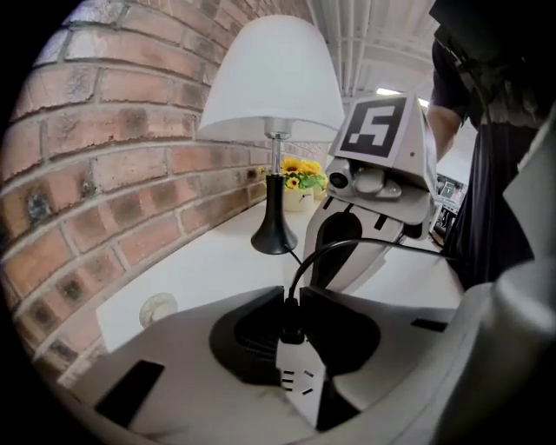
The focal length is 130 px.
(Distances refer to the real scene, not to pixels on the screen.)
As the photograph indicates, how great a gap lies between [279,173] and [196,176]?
16.8 cm

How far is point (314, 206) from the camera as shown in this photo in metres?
0.48

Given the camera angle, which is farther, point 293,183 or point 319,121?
point 293,183

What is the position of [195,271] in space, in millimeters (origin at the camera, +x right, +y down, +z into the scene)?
(-141, 82, 171)

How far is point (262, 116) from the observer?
0.09 m

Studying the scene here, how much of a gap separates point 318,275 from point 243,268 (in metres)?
0.12

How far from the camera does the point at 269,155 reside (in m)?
0.48

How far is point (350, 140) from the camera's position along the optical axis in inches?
4.38

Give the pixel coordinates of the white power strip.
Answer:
(303, 382)

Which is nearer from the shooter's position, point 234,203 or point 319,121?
point 319,121

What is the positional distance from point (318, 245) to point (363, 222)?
53mm

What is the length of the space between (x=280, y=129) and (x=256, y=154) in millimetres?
263

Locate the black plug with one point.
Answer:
(291, 329)

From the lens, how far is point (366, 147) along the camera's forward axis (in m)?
0.10

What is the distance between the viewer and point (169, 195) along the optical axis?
7.10 inches

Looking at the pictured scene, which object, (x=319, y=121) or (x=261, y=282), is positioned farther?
(x=261, y=282)

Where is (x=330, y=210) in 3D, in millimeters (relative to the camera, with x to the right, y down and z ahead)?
(48, -9, 141)

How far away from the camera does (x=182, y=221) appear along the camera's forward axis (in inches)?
8.34

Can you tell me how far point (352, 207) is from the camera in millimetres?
126
